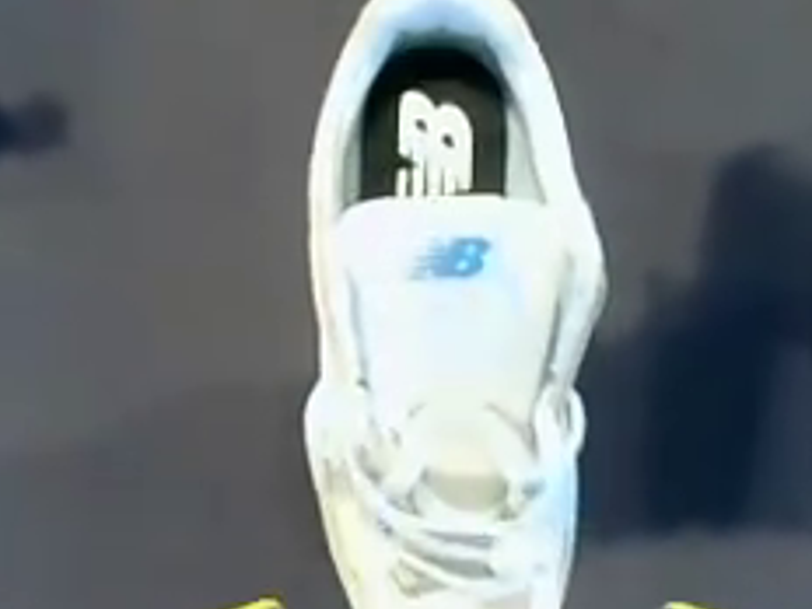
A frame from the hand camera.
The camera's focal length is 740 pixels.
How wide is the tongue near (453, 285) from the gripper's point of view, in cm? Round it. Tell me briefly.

The tongue near (453, 285) measures 6 centimetres across.

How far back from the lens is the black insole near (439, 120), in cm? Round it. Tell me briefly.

From the viewpoint of this photo, the black insole near (439, 120) is 25 centimetres away.

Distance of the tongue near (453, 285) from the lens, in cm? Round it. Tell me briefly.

Along the camera's viewing axis, the tongue near (453, 285) is 22 centimetres out.

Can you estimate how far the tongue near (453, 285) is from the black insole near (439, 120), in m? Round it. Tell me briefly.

The straight-line distance between the black insole near (439, 120) and the tongue near (453, 285) is 0.07 metres.

